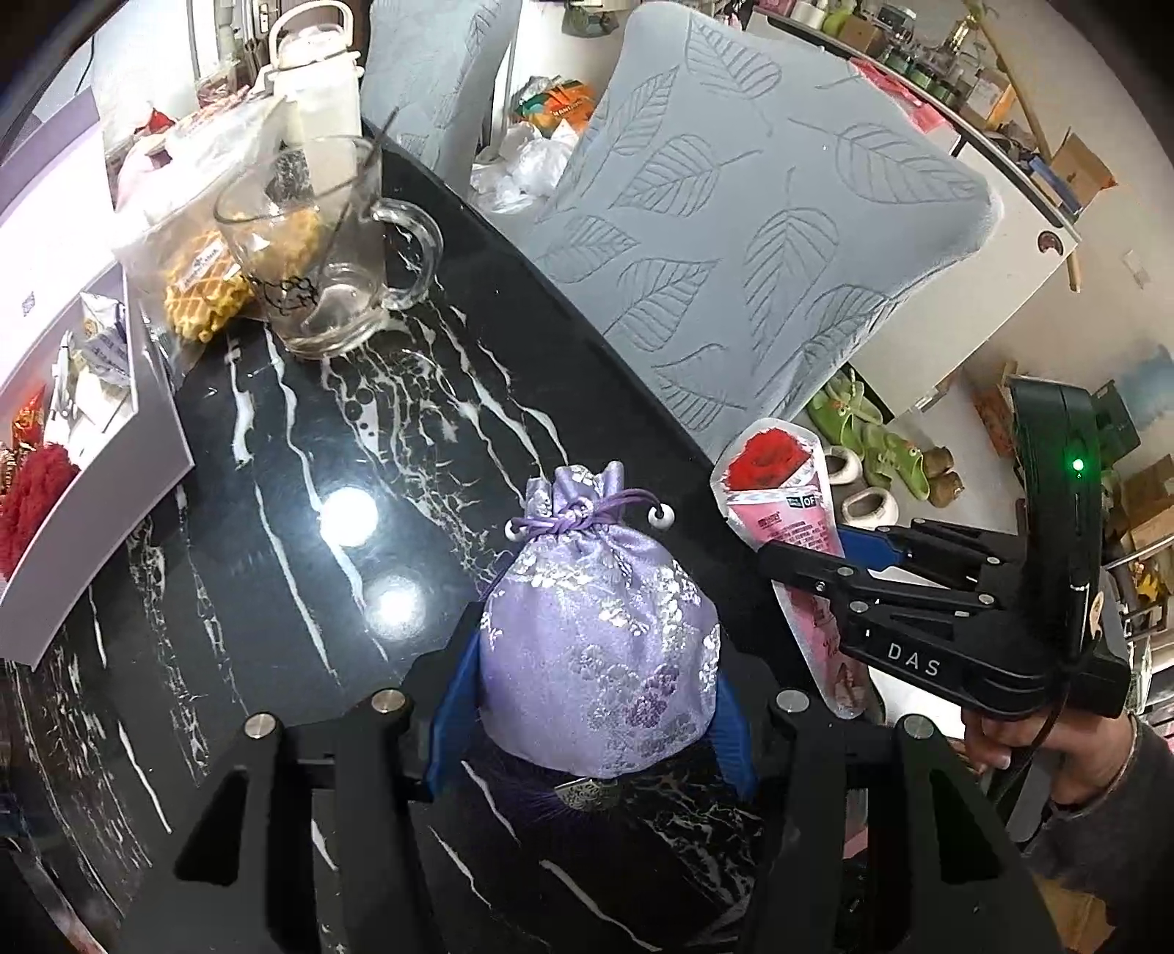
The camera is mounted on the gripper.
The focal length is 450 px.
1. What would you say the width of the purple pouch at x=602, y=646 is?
The purple pouch at x=602, y=646: about 5.4 centimetres.
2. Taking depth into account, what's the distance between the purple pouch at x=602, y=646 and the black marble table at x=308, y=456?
About 19.1 centimetres, straight-line.
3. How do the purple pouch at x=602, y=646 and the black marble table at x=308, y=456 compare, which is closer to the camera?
The purple pouch, I think.
